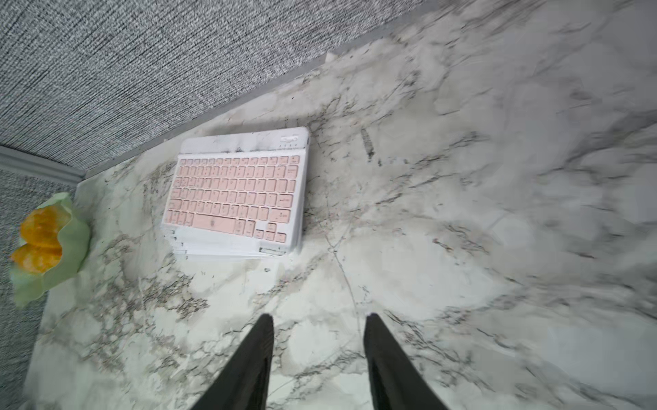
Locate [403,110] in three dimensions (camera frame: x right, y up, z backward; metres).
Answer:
(0.106, 0.105, -0.291)

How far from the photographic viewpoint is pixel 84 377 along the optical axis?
41.7 centimetres

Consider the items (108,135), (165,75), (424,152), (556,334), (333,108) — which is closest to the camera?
(556,334)

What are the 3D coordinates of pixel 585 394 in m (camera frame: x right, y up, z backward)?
(0.194, -0.133, -0.168)

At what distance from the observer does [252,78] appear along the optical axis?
418mm

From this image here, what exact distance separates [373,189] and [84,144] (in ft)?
2.50

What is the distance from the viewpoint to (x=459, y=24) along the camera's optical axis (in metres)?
0.29

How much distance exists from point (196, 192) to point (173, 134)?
0.815 feet

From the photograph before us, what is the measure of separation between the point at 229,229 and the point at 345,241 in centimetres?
15.8

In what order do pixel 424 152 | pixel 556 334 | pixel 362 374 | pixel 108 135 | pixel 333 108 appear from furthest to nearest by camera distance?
pixel 108 135, pixel 333 108, pixel 424 152, pixel 362 374, pixel 556 334

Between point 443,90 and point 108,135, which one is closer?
point 443,90

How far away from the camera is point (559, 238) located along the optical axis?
19.7cm

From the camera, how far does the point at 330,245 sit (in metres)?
0.29

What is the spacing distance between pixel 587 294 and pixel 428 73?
10.04 inches

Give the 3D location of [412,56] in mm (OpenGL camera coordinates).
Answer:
(124, 177, -306)

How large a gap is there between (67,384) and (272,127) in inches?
23.40

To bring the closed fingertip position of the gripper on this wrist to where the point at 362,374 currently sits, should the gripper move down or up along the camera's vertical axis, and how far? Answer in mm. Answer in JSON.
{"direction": "down", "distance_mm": 116}

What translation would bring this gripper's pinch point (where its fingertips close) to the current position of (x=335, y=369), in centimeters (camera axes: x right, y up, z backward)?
(1.7, -12.0, -15.0)

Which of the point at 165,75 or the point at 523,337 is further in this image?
the point at 165,75

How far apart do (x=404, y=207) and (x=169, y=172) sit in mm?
467

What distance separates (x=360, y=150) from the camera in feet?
0.99

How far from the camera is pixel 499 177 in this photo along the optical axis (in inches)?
8.97

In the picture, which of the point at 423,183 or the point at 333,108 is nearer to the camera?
the point at 423,183

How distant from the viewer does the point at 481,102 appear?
25.3 cm

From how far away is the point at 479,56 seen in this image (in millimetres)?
268

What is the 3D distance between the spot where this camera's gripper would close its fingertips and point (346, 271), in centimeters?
17.8

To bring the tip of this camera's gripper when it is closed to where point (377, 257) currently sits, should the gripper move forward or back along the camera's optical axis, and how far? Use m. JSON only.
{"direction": "forward", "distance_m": 0.163}
